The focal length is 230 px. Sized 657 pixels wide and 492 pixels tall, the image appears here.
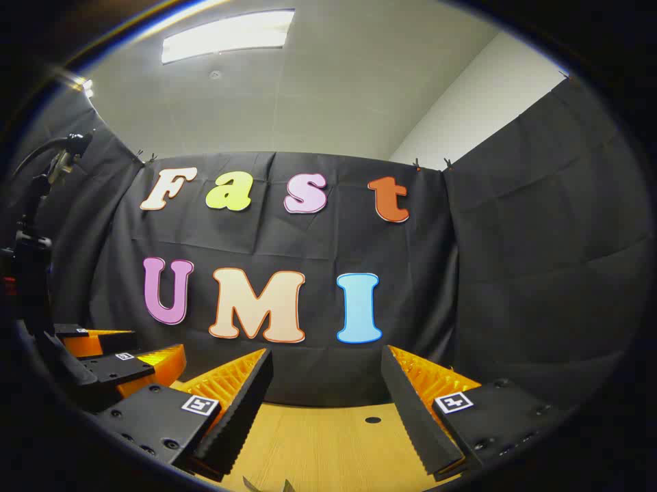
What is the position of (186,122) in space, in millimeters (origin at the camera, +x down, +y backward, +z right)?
(-1629, -1727, -1628)

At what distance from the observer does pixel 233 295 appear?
0.75 meters

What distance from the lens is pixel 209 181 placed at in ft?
3.08

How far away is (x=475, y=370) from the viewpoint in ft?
2.02

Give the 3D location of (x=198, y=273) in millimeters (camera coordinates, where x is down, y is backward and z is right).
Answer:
(122, -756, -520)

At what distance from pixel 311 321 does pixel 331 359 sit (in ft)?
0.60

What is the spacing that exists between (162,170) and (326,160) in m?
0.97

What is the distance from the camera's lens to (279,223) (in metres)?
0.91

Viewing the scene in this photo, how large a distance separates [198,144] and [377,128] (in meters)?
2.20

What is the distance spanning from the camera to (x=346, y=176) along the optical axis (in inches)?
41.00

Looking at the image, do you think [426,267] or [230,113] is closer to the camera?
[426,267]

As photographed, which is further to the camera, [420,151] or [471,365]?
[420,151]

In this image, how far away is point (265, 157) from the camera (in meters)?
1.04

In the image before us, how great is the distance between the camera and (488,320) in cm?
67.2

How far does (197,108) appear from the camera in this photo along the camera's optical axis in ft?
5.11

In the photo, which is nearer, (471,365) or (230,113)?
(471,365)

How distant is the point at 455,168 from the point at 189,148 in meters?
2.96
